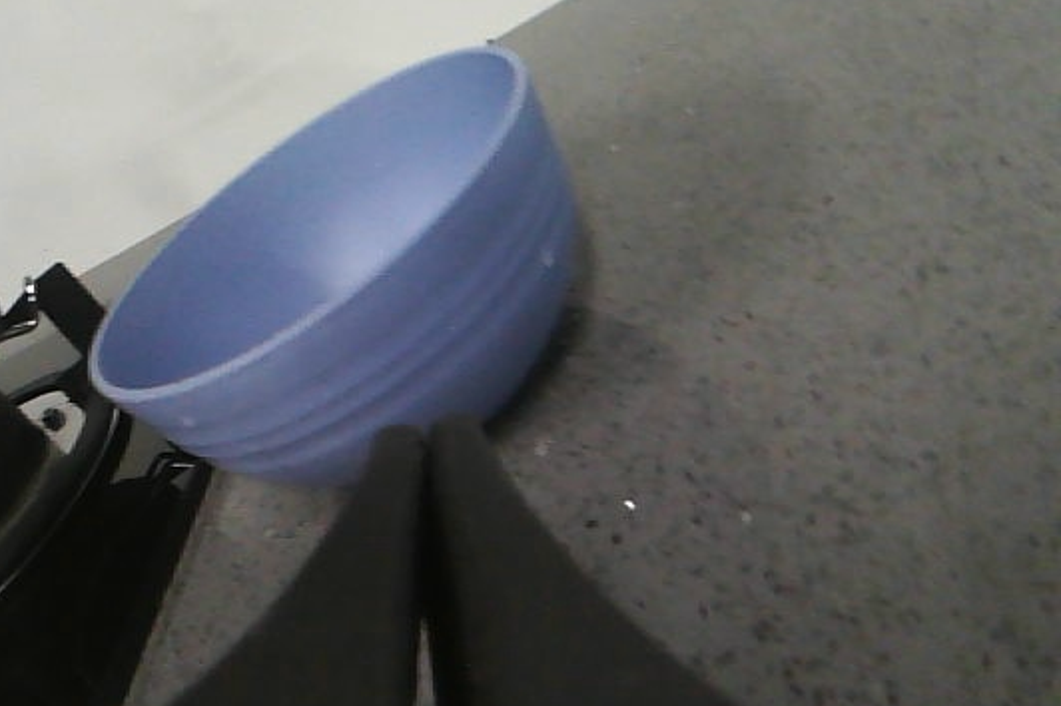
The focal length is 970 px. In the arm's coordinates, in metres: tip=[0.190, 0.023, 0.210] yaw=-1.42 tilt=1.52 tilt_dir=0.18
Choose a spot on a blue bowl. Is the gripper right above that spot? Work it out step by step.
Blue bowl: pixel (284, 348)
Spot straight below the gripper: below the image
Gap right in the image ≈ -0.043 m
Gap up in the image ≈ 0.088 m
Image right, in the arm's axes = (cos(yaw), sin(yaw)) = (cos(-1.42), sin(-1.42)) = (0.150, -0.989)
Image up, in the arm's axes = (-sin(yaw), cos(yaw)) = (0.989, 0.150)
Move = gap right × image right + gap up × image up = -0.043 × (0.150, -0.989) + 0.088 × (0.989, 0.150) = (0.081, 0.056) m
Goal = tip + move = (0.190, 0.023) + (0.081, 0.056) = (0.271, 0.079) m
Distance to move = √(0.081² + 0.056²) = 0.098 m
Lined up (within 0.02 m)? 0.098 ≥ 0.02, so no
